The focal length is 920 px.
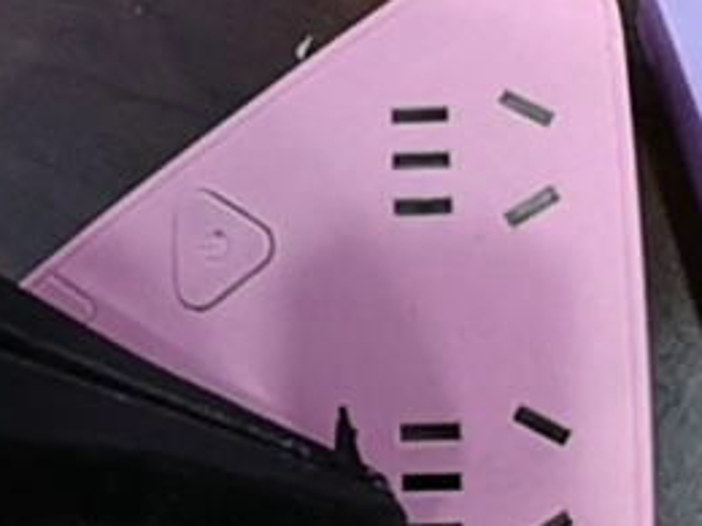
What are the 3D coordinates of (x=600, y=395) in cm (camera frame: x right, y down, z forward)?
(3.1, 1.6, 10.9)

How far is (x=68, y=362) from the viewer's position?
82 millimetres

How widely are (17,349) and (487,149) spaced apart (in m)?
0.065

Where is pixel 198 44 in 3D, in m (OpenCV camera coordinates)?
(-0.030, -0.042, 0.173)

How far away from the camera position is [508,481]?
0.109 m

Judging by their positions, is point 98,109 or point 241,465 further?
point 98,109

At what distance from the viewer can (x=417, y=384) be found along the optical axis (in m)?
0.113

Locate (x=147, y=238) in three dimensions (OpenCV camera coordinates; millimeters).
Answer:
(-28, -4, 123)

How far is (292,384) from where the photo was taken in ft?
0.382

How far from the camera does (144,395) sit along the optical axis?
8.5cm

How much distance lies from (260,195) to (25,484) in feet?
0.205

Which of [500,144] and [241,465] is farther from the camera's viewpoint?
[500,144]

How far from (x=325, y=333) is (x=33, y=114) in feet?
0.327

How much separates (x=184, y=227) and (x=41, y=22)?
9.1cm

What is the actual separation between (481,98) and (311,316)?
3.6 cm

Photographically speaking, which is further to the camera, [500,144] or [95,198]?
[95,198]

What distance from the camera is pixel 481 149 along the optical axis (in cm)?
11.7

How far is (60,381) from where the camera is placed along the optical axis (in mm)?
77

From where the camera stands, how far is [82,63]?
0.181 metres

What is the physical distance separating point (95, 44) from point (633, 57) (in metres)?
0.105

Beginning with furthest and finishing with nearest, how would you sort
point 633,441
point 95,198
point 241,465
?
point 95,198 → point 633,441 → point 241,465

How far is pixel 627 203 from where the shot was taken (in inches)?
4.45

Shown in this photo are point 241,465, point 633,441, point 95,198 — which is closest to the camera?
point 241,465
